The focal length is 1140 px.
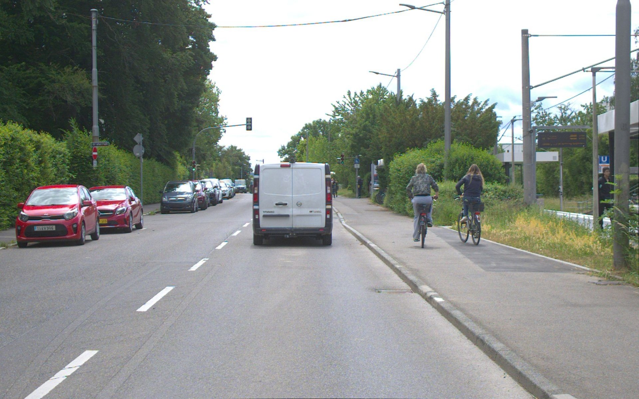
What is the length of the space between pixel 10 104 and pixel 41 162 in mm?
19813

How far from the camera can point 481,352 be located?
10.5 meters

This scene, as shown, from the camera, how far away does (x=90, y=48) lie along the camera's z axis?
2514 inches

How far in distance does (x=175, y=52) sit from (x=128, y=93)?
3.66 meters

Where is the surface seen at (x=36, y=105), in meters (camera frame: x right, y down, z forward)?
(-14.82, -4.74, 60.24)

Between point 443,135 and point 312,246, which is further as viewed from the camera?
point 443,135

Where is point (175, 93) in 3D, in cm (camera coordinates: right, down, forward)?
(-887, -634, 7126)

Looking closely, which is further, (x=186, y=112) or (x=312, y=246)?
(x=186, y=112)

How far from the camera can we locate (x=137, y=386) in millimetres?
8696

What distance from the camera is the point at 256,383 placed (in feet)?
28.9

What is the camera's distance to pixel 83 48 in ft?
208

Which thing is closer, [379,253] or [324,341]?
[324,341]

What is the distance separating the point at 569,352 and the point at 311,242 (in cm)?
1877

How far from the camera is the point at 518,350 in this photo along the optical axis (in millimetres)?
10080

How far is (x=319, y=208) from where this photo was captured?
25.4 m

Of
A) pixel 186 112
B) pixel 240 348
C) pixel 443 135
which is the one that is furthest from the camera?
pixel 186 112

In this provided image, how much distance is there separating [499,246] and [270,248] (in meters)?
5.24

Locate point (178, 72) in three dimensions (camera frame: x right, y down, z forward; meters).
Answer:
(-8.54, -7.54, 70.36)

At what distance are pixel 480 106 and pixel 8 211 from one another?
3012 centimetres

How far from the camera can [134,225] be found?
3411 centimetres

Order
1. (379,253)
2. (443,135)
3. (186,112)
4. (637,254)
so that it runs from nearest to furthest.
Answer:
1. (637,254)
2. (379,253)
3. (443,135)
4. (186,112)

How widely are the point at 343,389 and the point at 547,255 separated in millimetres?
14677

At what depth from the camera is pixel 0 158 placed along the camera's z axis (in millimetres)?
33173
